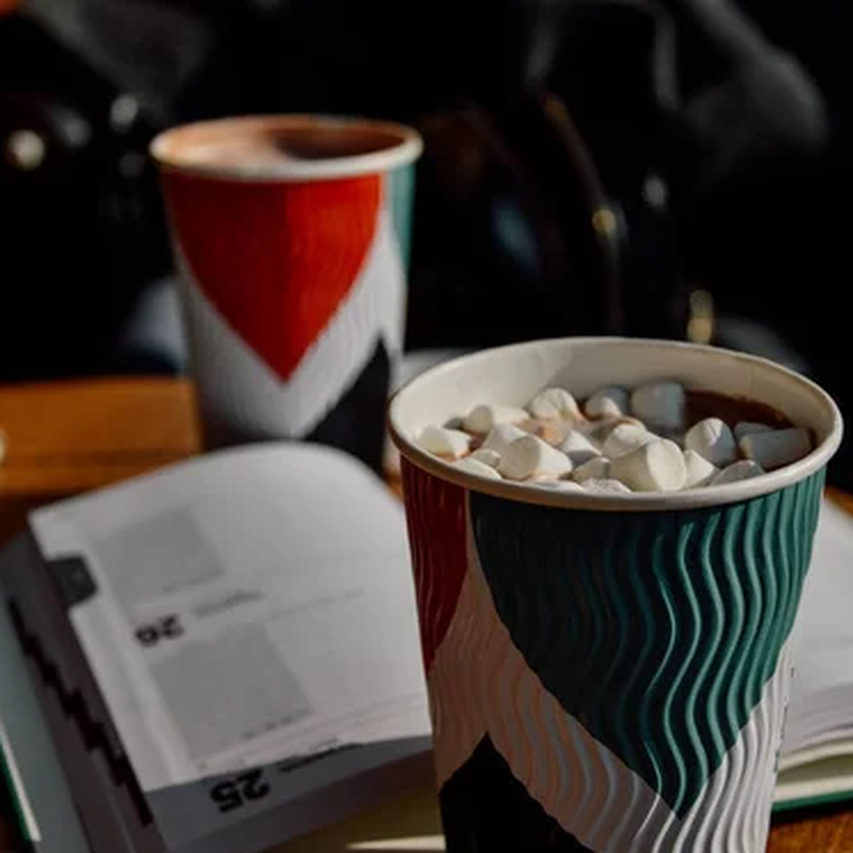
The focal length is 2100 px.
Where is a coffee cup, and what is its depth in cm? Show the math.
Position in the image: (293, 270)
Opposite edges: (284, 115), (307, 440)
Apparent size = sqrt((307 - 284)^2 + (440 - 115)^2) = 326 px
True size: about 10.7 cm
Depth = focal length * true size / apparent size = 2100 * 10.7 / 326 = 68.9 cm
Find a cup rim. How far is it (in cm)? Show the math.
Position in the image: (634, 497)
Opposite edges: (392, 433), (840, 442)
Apparent size = sqrt((840 - 392)^2 + (442 - 433)^2) = 448 px
True size: about 9.8 cm
Depth = focal length * true size / apparent size = 2100 * 9.8 / 448 = 45.9 cm
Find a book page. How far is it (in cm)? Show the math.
Position in the image: (243, 623)
Opposite edges: (174, 467), (316, 787)
Apparent size = sqrt((316 - 174)^2 + (787 - 467)^2) = 350 px
True size: about 9.8 cm
Depth = focal length * true size / apparent size = 2100 * 9.8 / 350 = 58.8 cm
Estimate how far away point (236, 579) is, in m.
0.604
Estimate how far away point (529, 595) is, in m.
0.471
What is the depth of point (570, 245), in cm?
73.3
